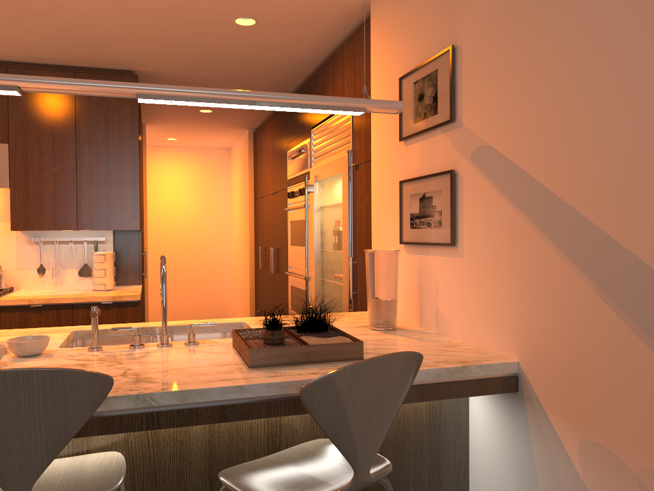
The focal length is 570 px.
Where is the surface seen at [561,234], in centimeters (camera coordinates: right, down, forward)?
(69, -3, 166)

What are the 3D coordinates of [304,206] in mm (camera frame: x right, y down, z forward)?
(-166, -292, 4280)

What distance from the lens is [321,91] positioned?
408 cm

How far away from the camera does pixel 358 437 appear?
137 centimetres

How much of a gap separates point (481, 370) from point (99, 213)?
3.34 metres

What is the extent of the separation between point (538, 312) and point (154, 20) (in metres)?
2.75

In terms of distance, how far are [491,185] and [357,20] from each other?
5.90ft

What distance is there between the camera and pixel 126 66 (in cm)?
423

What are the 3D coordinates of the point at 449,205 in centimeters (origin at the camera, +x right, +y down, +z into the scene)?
(49, -16, 225)

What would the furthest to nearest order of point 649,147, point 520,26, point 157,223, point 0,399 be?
1. point 157,223
2. point 520,26
3. point 649,147
4. point 0,399

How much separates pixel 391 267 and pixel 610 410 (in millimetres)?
1115

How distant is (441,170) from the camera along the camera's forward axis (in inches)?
92.2

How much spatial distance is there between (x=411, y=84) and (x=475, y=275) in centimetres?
97

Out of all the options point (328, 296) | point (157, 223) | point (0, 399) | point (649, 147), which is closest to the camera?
point (0, 399)

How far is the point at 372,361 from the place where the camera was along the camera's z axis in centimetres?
132

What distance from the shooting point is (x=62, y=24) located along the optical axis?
3.38 metres

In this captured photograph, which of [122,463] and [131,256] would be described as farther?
[131,256]

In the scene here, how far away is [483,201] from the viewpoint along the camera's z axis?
2042mm

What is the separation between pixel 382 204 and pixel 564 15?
1430mm

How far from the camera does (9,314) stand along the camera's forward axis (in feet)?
12.4

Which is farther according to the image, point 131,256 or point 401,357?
point 131,256

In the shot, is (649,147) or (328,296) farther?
(328,296)

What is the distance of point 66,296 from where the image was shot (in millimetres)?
3882
